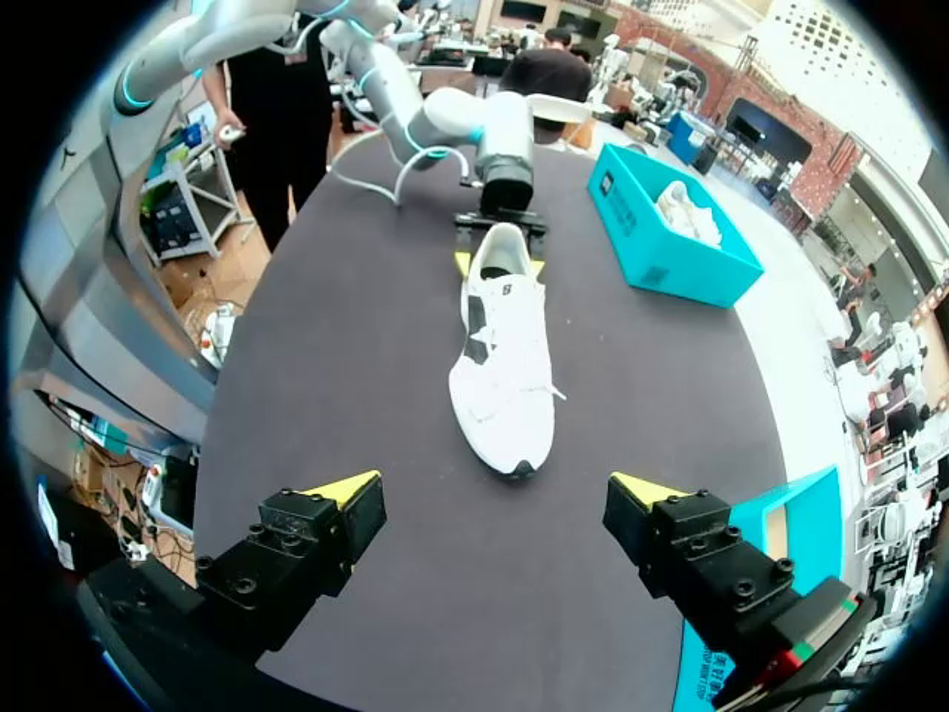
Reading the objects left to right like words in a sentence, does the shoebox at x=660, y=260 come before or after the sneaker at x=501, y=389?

after

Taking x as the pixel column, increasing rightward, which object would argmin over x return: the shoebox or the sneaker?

the sneaker

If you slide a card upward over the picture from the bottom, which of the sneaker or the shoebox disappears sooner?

the sneaker

